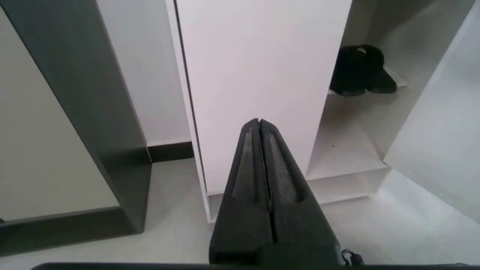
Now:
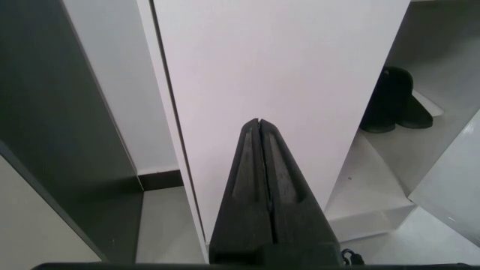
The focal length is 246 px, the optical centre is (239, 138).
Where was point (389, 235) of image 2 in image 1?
[370, 199]
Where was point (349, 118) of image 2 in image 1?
[320, 76]
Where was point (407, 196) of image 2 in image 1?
[382, 160]
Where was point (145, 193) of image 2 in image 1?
[153, 164]
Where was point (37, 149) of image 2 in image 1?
[76, 99]
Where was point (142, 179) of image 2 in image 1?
[151, 151]
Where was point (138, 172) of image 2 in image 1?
[147, 144]
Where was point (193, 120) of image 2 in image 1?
[196, 73]
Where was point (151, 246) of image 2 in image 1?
[159, 207]
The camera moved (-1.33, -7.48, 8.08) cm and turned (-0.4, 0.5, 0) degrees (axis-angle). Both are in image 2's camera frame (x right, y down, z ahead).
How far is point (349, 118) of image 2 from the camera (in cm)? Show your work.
In image 1: (320, 76)
Lens distortion: small
With the camera's turn undone = (320, 76) rotated by (0.4, -0.5, 0) degrees = (318, 74)
Shift in y = 74 - 118 = -44 px
Pixels from centre = 74 - 138 = -64 px
Depth = (focal length * move down - pixels from centre * move ahead) / shift = (246 * (-7.48) - (-64) * 8.08) / (-44) = (-1840.08 - (-517.12)) / (-44) = -1322.96 / (-44) = 30.1 cm
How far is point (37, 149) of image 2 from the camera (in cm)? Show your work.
In image 1: (76, 99)
Lens distortion: small
With the camera's turn undone = (76, 99) rotated by (0.4, -0.5, 0) degrees = (73, 97)
Shift in y = 97 - 149 = -52 px
Pixels from centre = 97 - 138 = -41 px
Depth = (focal length * move down - pixels from centre * move ahead) / shift = (246 * (-7.48) - (-41) * 8.08) / (-52) = (-1840.08 - (-331.28)) / (-52) = -1508.8 / (-52) = 29.0 cm
